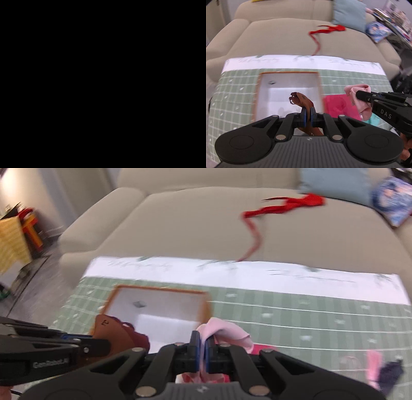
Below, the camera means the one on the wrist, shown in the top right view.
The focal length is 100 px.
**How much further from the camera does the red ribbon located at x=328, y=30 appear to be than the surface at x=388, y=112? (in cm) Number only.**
60.8

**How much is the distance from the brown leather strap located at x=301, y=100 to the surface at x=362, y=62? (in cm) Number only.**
63.1

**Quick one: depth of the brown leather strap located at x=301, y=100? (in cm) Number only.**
13.5

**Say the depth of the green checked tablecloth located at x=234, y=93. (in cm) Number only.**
36.0

